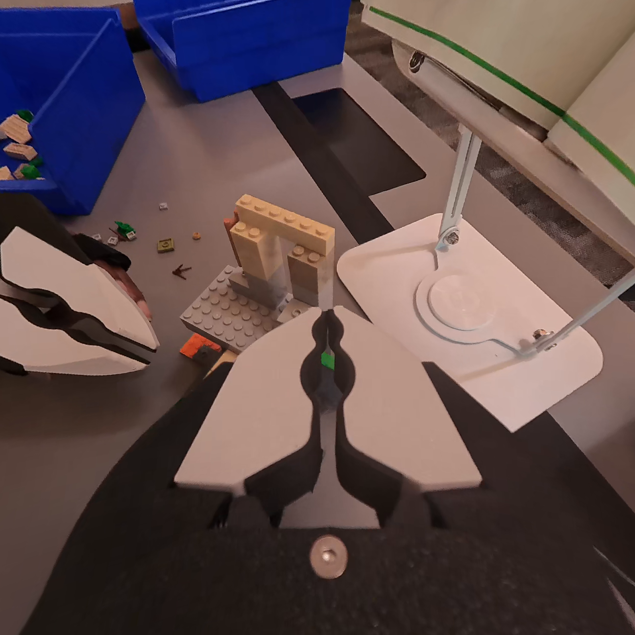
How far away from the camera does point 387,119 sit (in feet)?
1.61

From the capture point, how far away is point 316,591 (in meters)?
0.04

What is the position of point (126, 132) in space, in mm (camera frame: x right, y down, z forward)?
(-266, -257, 472)

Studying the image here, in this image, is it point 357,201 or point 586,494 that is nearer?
point 586,494

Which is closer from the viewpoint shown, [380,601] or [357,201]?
[380,601]

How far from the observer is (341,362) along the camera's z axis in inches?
3.88

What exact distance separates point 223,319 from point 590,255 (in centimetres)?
159.1

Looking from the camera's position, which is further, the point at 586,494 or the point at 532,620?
the point at 586,494

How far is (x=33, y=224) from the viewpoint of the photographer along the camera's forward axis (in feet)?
0.59

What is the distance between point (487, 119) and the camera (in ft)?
0.56

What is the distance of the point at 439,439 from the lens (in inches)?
2.76

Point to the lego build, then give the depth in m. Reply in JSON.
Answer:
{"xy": [261, 280], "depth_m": 0.179}

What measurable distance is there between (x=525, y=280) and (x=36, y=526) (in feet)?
1.50

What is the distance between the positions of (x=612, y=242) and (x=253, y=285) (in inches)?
6.94

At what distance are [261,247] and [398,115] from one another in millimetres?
459

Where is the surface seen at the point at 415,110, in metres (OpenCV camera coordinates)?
(0.552, -1.157, 1.835)

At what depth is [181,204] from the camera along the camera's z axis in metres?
0.40

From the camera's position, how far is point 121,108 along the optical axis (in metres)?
0.46
